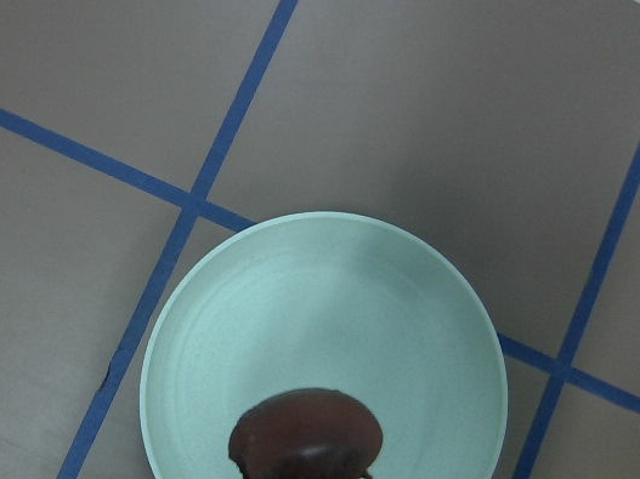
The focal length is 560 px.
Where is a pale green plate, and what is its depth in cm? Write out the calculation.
Position in the image: (326, 300)
Opposite edges: (143, 364), (506, 387)
Span in pixels = √((506 - 143)² + (387 - 364)²) = 364 px
True span ≈ 19.6 cm
Depth = focal length × true span / span in pixels = 560 × 19.6 / 364 = 30.2 cm
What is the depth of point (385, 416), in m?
0.32
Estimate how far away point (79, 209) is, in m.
0.32
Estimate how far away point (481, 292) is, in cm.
33.6
